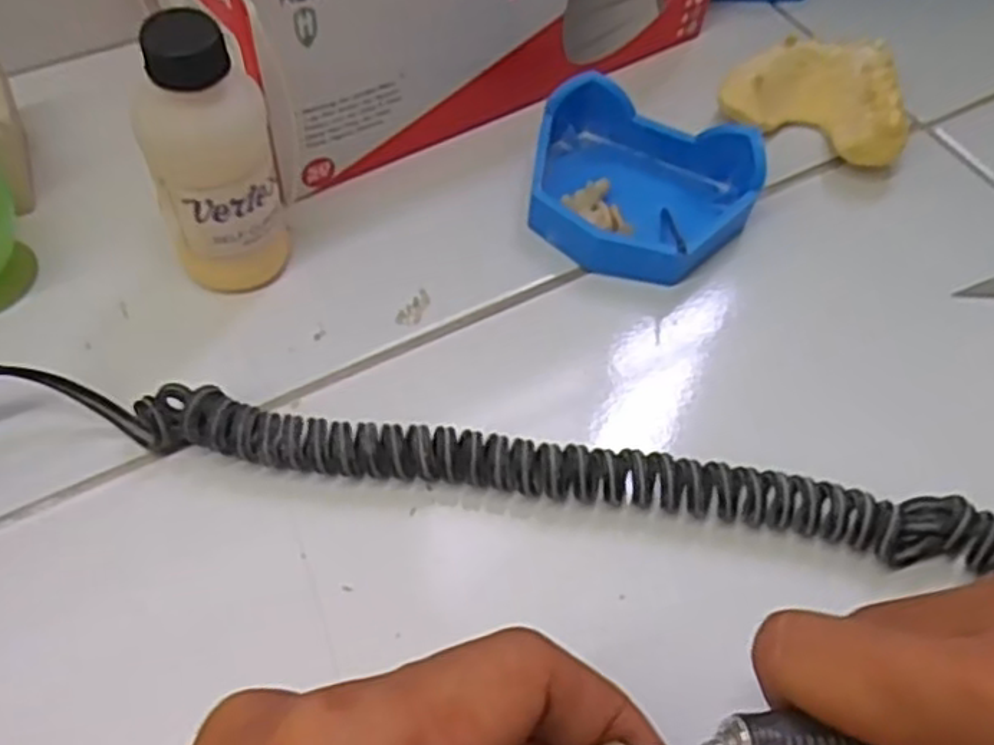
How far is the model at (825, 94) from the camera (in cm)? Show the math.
Opposite edges: (731, 70), (908, 136)
Physical span: about 7.2 cm
Span in pixels = sqrt((908 - 731)^2 + (136 - 70)^2) = 189 px
Focal length: about 870 px
Distance from the camera = focal length * physical span / span in pixels = 870 * 7.2 / 189 = 33.1 cm
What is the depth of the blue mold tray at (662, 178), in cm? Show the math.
Opposite edges: (537, 140), (749, 217)
Physical span: about 7.9 cm
Span in pixels = sqrt((749 - 537)^2 + (217 - 140)^2) = 226 px
Distance from the camera = focal length * physical span / span in pixels = 870 * 7.9 / 226 = 30.4 cm
